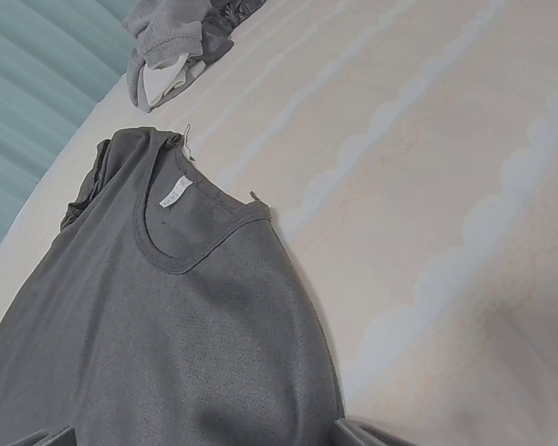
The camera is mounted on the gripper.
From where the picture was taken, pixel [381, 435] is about 71 mm away.
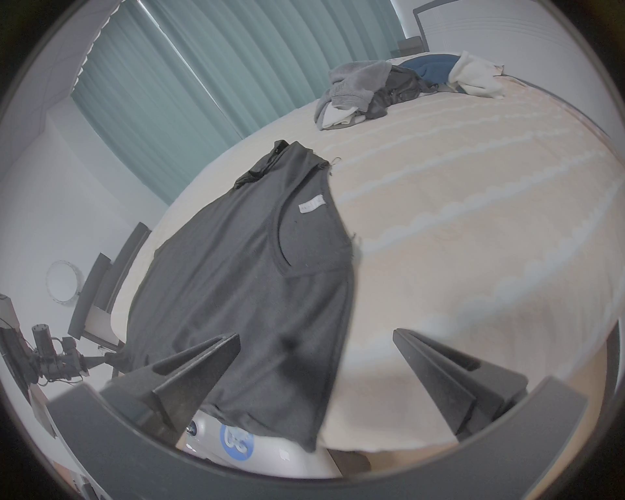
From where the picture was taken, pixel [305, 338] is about 111 mm away.
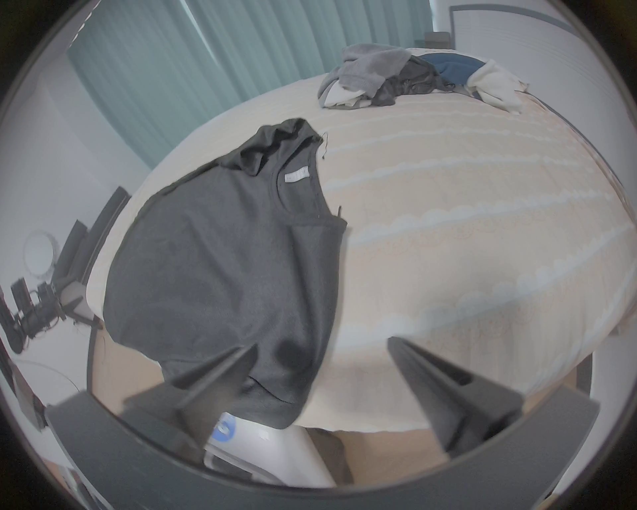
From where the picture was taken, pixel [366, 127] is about 233 mm away.
